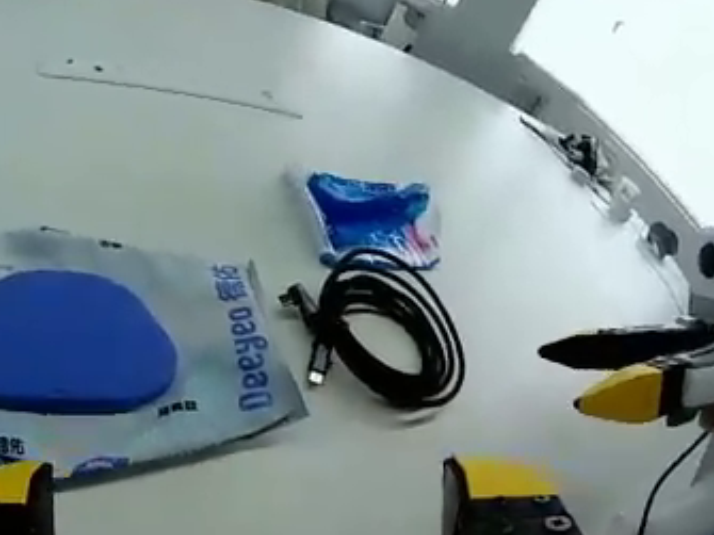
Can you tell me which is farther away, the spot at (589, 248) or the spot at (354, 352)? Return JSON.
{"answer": "spot at (589, 248)"}
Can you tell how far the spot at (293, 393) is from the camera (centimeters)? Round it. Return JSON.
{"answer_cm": 21}
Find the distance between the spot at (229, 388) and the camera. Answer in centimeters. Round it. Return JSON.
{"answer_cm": 20}
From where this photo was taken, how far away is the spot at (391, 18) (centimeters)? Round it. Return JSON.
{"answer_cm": 272}
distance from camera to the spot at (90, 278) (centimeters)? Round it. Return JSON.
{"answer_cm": 20}
